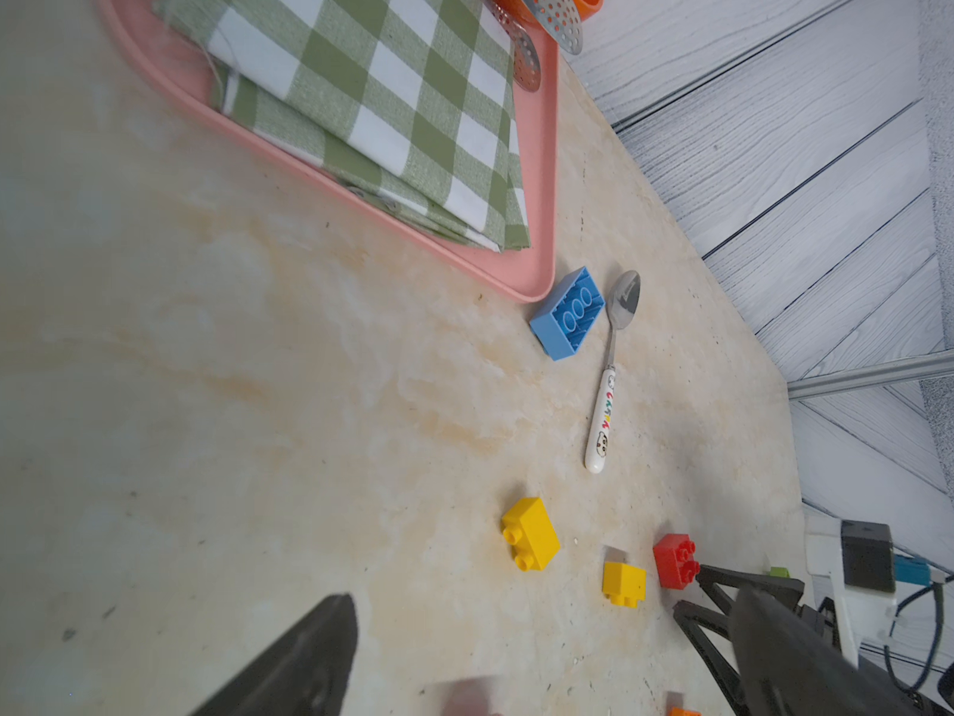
tool-frame up/down offset to the pink tray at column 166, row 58 ... Up: 11.9cm
lateral correction for the pink tray ... Left
the spoon at column 626, row 289 side relative to gripper (left/right) ... Right
claw tip to the yellow brick at column 527, row 530 distance ... 12.6cm
the spoon at column 626, row 289 offset from fingertips along pointing direction ... 29.3cm
